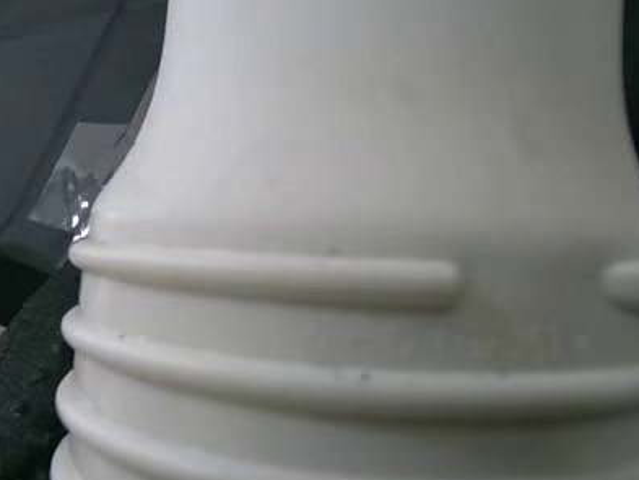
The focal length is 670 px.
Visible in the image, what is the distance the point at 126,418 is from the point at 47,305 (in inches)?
0.85

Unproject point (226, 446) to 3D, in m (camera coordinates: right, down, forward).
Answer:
(-0.008, 0.018, 0.059)

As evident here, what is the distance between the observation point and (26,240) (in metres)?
0.290

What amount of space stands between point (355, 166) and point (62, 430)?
3.9 centimetres

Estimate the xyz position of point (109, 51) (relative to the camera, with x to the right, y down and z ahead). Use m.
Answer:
(-0.105, -0.094, 0.318)

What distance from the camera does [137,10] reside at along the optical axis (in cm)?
31.9

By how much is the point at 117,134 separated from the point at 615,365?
0.252 m

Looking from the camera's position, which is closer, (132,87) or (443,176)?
(443,176)

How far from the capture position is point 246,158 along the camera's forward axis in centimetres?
6.3

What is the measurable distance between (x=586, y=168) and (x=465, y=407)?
0.027 m

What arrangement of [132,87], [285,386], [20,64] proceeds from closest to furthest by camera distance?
[285,386]
[132,87]
[20,64]

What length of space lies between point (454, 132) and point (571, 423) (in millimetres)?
28

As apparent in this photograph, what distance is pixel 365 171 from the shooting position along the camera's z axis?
63 millimetres

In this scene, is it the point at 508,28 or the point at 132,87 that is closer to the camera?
the point at 508,28

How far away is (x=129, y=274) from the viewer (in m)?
0.061

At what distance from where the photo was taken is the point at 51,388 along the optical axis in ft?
0.214

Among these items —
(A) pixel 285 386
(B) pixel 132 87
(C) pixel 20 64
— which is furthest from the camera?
(C) pixel 20 64

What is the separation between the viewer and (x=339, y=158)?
6.3 centimetres

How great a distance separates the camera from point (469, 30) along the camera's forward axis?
6.5 cm

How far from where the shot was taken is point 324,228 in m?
0.060

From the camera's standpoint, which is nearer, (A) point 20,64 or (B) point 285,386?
(B) point 285,386

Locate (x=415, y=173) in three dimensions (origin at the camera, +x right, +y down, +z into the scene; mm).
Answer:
(9, -6, 63)
